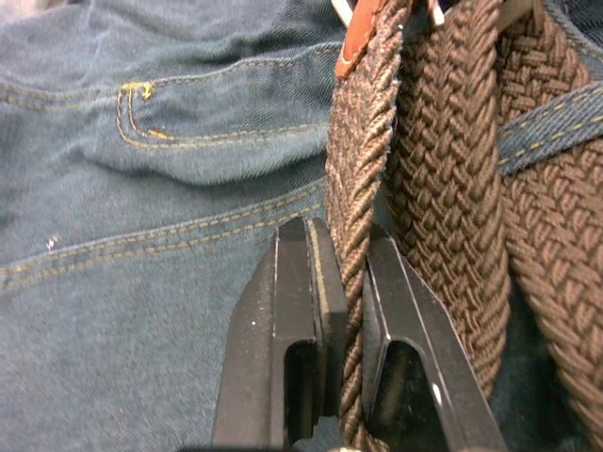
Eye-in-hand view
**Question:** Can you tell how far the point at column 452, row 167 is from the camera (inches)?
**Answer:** The depth is 3.5 in.

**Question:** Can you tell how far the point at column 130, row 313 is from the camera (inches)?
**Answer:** The depth is 5.3 in.

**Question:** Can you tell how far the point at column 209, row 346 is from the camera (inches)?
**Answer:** The depth is 4.7 in.

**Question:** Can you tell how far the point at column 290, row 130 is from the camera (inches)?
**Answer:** The depth is 5.7 in.

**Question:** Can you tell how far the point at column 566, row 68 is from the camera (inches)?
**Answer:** The depth is 3.8 in.

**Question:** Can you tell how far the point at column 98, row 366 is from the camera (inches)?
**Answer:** The depth is 5.0 in.

